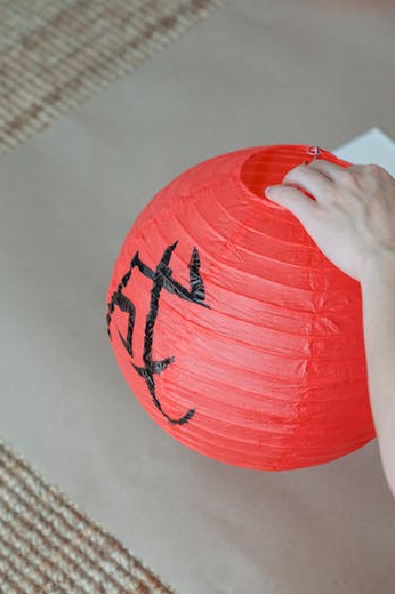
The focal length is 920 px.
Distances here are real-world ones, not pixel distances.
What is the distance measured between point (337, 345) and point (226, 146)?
0.69 m

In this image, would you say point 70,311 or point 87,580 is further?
point 70,311

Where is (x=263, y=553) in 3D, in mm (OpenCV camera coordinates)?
(78, 306, 1085)

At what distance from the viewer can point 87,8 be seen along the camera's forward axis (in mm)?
1746

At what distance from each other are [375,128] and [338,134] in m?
0.06

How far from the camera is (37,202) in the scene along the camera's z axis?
1.43 meters

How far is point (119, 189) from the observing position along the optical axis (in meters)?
1.44

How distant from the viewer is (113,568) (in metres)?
1.09

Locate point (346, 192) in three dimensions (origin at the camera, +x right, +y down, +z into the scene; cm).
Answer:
(12, -9, 76)

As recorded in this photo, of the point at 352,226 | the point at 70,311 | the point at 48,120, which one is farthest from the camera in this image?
the point at 48,120

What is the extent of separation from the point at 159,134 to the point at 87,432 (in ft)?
1.82

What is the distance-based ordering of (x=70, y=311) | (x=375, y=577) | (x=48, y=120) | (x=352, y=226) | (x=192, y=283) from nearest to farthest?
(x=352, y=226) → (x=192, y=283) → (x=375, y=577) → (x=70, y=311) → (x=48, y=120)

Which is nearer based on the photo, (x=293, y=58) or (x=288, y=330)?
(x=288, y=330)

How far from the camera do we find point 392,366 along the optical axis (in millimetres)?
644

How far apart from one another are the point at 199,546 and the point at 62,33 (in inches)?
40.3

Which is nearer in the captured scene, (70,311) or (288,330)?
(288,330)

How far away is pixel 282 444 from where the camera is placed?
91 cm

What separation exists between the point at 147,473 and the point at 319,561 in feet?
0.78

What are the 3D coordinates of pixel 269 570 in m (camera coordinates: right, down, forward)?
(0.09, 0.32, 1.07)

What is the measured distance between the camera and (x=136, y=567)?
1.09 metres

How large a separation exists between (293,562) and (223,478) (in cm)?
14

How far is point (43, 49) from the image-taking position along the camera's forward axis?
1.68 metres

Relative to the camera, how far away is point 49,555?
1.10 meters
